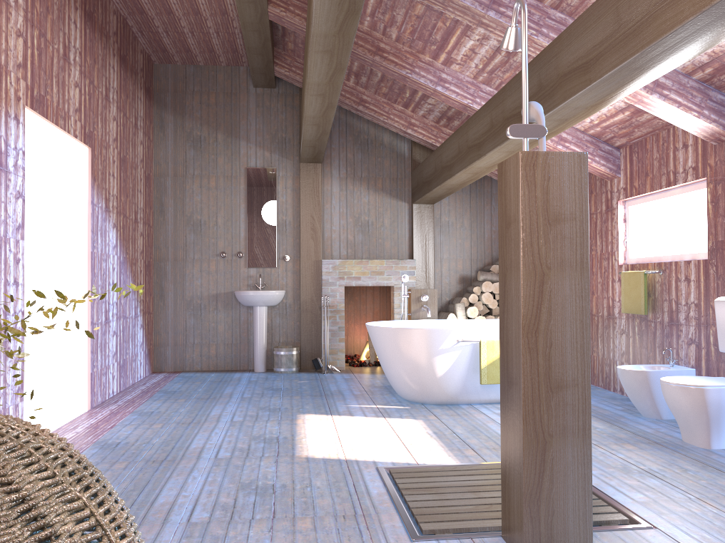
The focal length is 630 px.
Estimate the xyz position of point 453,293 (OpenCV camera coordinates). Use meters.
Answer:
(1.12, 0.28, 7.82)

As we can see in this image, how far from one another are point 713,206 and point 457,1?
2.27m

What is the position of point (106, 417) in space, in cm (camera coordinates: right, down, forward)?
(-196, 112, 485)

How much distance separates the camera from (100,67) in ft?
18.0

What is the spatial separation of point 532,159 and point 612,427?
2792 millimetres

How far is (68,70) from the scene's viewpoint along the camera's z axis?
15.5 ft

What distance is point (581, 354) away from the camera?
2280mm

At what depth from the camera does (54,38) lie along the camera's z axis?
4457 mm

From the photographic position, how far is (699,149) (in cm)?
457

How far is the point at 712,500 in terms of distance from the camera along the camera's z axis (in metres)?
2.90

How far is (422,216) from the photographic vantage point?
7703 millimetres

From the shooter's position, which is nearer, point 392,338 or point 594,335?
point 392,338

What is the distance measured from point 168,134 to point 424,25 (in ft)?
12.3

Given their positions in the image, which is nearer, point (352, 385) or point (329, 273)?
point (352, 385)

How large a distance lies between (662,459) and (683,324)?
153 centimetres

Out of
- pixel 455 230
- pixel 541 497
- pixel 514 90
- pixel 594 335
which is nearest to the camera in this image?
pixel 541 497

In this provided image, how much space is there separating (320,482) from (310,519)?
50cm

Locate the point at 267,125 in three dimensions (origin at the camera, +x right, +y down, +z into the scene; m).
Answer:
(-1.14, -1.75, 7.60)

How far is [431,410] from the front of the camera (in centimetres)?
502

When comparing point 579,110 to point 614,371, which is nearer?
point 579,110

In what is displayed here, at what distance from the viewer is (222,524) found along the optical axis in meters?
2.64

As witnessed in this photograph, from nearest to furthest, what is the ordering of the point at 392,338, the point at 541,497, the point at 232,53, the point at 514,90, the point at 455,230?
the point at 541,497
the point at 514,90
the point at 392,338
the point at 232,53
the point at 455,230

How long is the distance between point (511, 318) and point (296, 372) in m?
5.13
